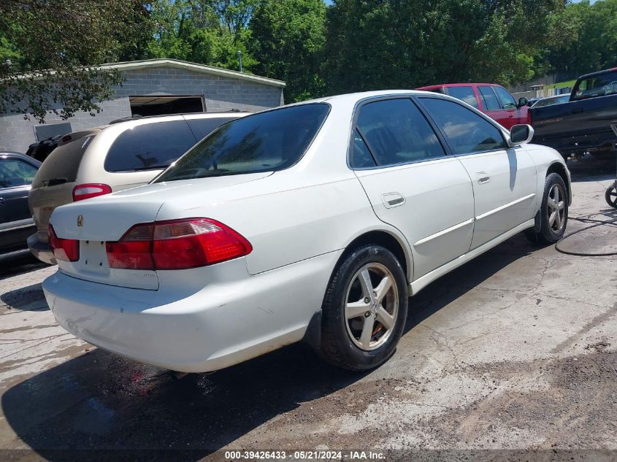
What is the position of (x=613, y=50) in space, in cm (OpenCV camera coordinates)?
(4584, -2708, 7850)

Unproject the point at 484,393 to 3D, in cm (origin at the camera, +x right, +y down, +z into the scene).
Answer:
(96, 88, 285)

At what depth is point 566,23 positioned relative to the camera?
84.5 feet

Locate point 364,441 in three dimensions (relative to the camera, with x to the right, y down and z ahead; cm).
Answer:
(27, 103, 255)

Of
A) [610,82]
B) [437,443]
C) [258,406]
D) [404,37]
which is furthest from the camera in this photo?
[404,37]

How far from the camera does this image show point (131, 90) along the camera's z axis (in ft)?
54.4

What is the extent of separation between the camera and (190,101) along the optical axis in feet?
61.8

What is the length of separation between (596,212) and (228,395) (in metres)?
5.68

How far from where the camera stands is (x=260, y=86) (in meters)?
19.9

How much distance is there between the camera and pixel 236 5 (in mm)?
49125

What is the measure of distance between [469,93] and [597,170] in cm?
308

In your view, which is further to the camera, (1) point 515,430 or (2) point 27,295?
(2) point 27,295

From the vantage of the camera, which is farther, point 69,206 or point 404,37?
point 404,37

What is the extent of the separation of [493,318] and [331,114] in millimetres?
1906

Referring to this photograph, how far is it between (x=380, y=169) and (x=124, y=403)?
7.12ft

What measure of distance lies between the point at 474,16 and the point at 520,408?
24.5 meters

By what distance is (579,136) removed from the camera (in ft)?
31.0

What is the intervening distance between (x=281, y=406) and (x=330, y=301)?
0.67 meters

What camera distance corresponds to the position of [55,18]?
381 inches

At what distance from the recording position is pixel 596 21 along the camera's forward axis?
255ft

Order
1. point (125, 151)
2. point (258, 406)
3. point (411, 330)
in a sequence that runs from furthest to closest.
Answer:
point (125, 151)
point (411, 330)
point (258, 406)

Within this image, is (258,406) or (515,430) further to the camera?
(258,406)

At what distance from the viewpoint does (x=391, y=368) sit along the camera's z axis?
3248 mm
